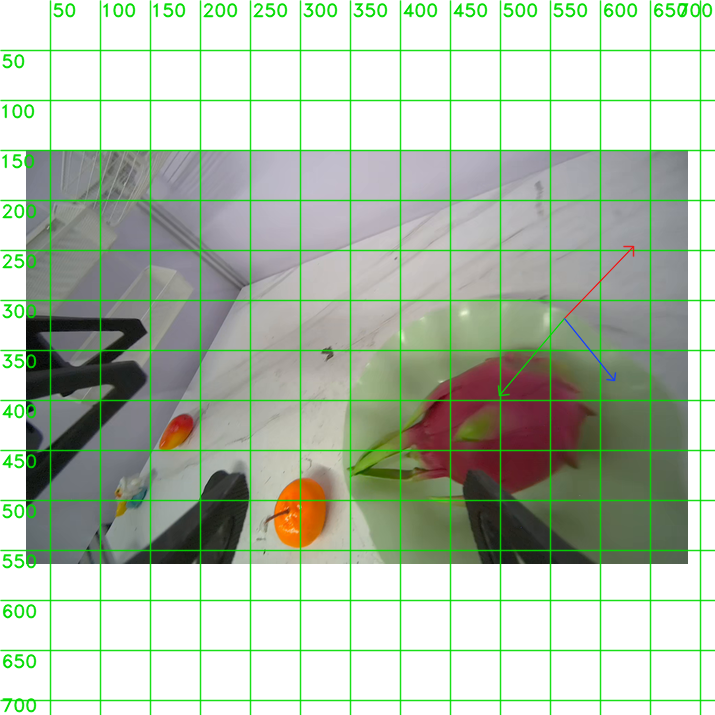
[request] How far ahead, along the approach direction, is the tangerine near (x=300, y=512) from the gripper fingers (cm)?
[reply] 8.9
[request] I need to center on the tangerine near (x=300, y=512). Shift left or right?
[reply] left
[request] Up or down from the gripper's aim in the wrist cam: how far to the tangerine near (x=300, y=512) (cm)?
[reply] down 17.2
